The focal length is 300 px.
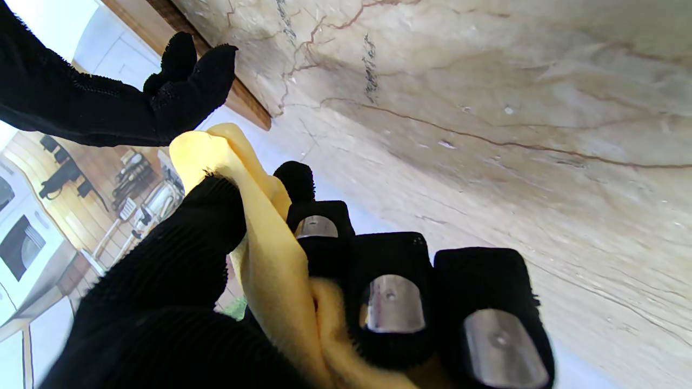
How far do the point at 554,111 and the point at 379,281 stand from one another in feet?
0.244

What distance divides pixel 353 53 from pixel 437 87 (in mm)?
43

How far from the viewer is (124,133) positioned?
0.567 feet

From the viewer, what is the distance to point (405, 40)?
104 mm

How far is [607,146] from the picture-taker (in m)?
0.084

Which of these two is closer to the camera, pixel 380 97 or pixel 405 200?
pixel 380 97

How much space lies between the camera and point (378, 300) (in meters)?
0.060

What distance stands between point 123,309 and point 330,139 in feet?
0.806

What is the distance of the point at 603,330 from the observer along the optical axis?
0.208 metres

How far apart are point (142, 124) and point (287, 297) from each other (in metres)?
0.161

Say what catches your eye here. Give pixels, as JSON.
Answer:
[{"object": "wrap", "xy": [254, 226]}]

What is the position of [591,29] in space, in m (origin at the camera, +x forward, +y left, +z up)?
(0.063, -0.055, 0.038)

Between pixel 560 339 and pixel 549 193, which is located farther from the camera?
pixel 560 339

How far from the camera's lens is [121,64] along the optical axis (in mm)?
805

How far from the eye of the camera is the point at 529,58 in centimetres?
7.8

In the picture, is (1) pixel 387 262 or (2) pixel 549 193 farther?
(2) pixel 549 193

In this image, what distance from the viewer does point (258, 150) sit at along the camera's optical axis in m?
0.622

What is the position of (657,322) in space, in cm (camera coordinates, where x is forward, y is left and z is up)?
(14.7, -16.2, -6.0)
